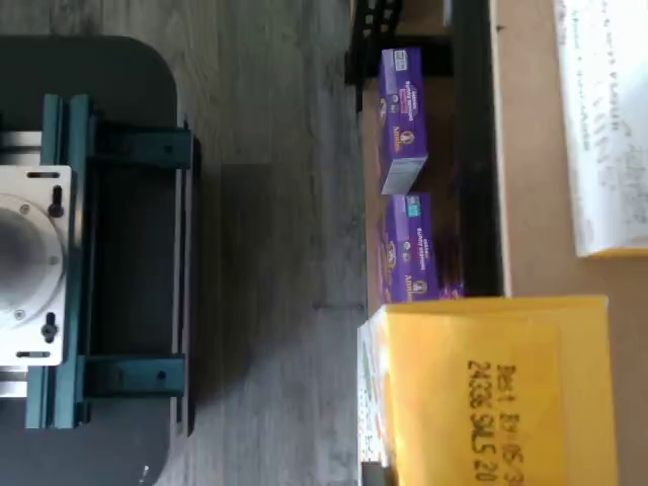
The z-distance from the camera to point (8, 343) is 56.4 cm.
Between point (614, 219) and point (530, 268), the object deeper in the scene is point (530, 268).
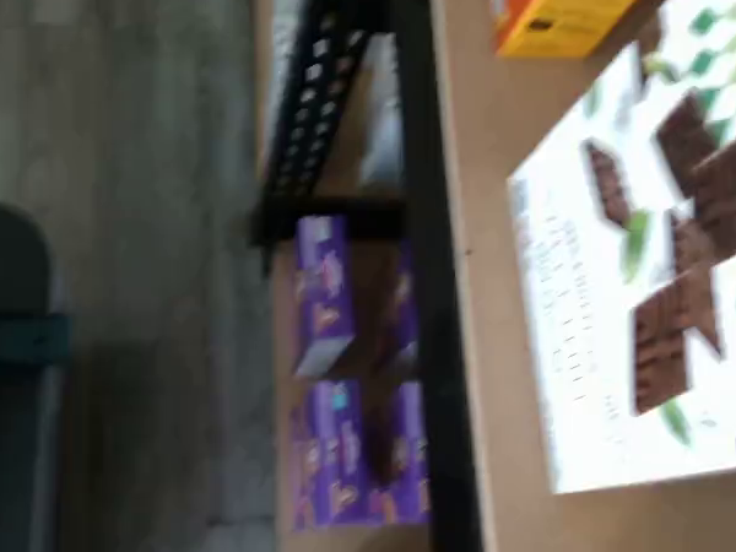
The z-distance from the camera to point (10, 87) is 109.2 cm.
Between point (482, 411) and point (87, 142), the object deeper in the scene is point (87, 142).
